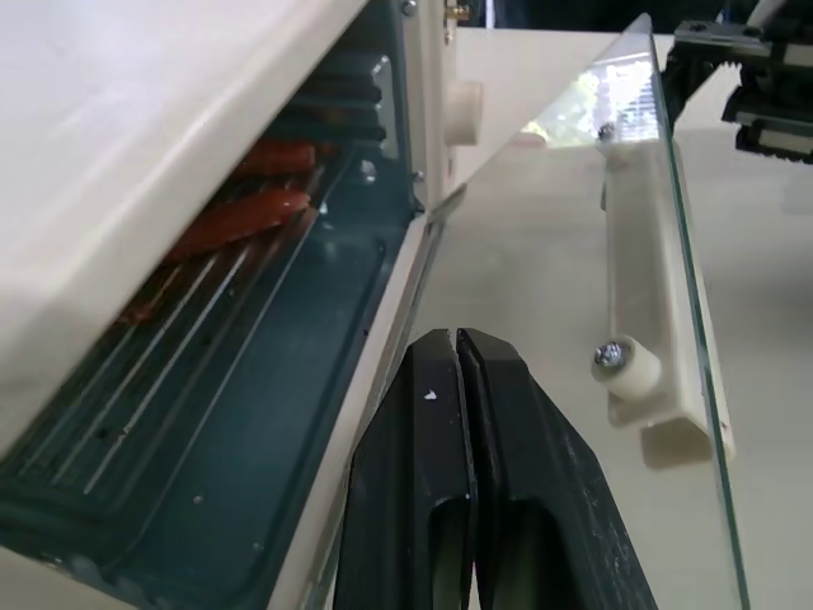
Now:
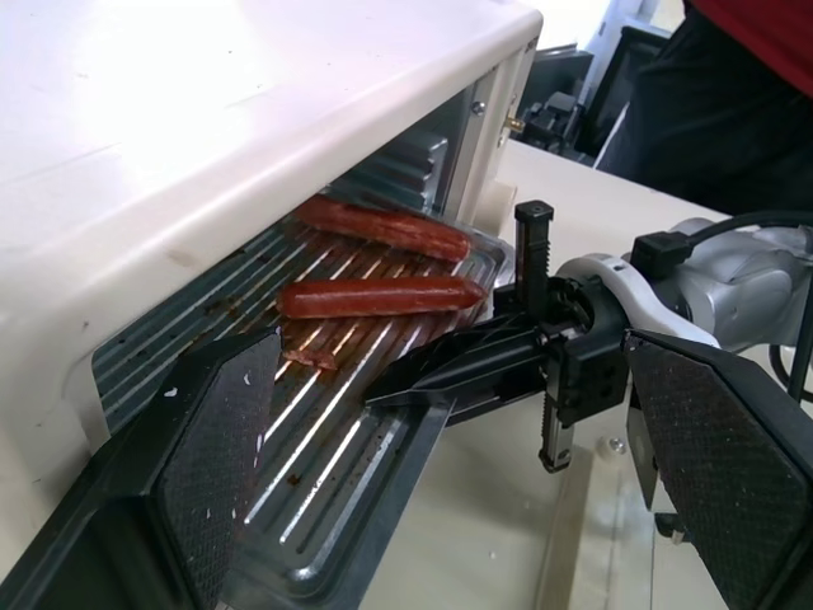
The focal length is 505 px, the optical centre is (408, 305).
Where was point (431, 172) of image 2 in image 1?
[381, 98]
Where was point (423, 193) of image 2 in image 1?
[380, 123]
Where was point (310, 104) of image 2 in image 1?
[163, 89]
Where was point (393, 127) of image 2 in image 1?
[282, 80]
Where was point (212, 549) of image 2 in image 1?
on the gripper
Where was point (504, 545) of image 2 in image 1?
hidden
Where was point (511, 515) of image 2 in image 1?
hidden
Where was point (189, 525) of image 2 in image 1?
on the gripper
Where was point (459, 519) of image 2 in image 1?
hidden
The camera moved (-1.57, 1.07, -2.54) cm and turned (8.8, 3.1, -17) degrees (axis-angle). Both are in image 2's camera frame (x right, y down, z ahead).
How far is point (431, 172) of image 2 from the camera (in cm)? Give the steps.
In image 1: (381, 98)
Lens distortion: small
With the camera's turn undone = (381, 98) rotated by (-8.8, -3.1, 17) degrees = (404, 180)
Parallax in x = 404 - 431 = -27 px
Pixels from centre = 404 - 408 = -4 px
Depth = (focal length * move right - pixels from centre * move ahead) / parallax = (505 * (-1.57) - (-4) * (-2.54)) / (-27) = (-792.85 - 10.16) / (-27) = -803.01 / (-27) = 29.7 cm
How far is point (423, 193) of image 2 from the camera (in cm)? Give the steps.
In image 1: (380, 123)
Lens distortion: small
With the camera's turn undone = (380, 123) rotated by (-8.8, -3.1, 17) degrees = (396, 201)
Parallax in x = 396 - 423 = -27 px
Pixels from centre = 396 - 408 = -12 px
Depth = (focal length * move right - pixels from centre * move ahead) / parallax = (505 * (-1.57) - (-12) * (-2.54)) / (-27) = (-792.85 - 30.48) / (-27) = -823.33 / (-27) = 30.5 cm
